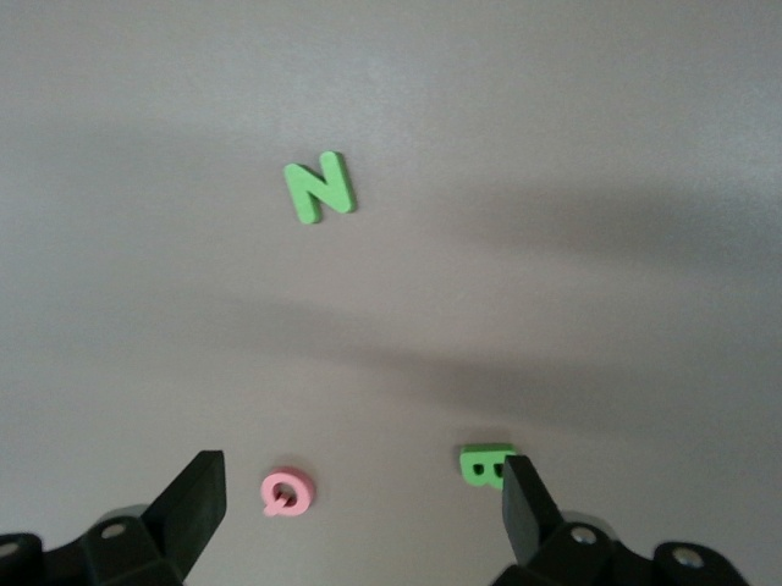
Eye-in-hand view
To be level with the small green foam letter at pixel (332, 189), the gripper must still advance 0.086 m.
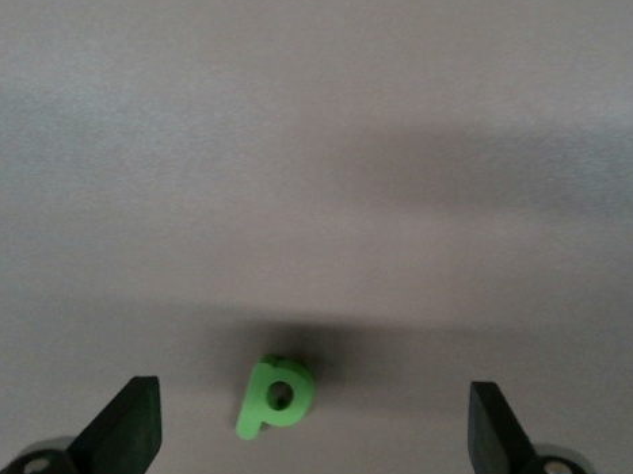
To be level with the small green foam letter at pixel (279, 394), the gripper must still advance 0.040 m.
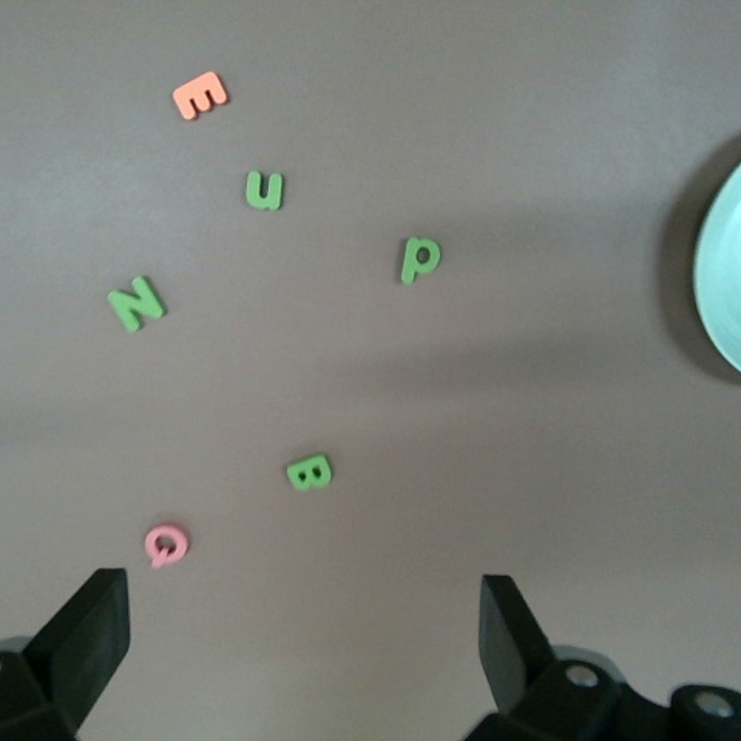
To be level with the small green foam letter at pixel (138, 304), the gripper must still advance 0.270 m.
